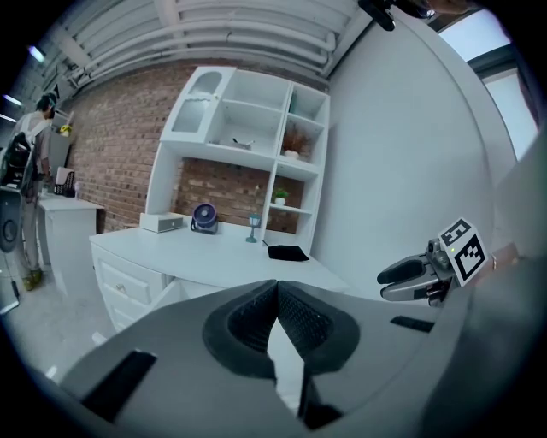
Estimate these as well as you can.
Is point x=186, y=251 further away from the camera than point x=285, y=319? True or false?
True.
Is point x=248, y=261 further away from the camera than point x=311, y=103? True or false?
False.
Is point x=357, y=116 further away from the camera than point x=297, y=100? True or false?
False.
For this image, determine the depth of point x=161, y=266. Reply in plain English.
Roughly 300 mm.
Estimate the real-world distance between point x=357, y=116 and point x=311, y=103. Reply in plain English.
About 379 mm.
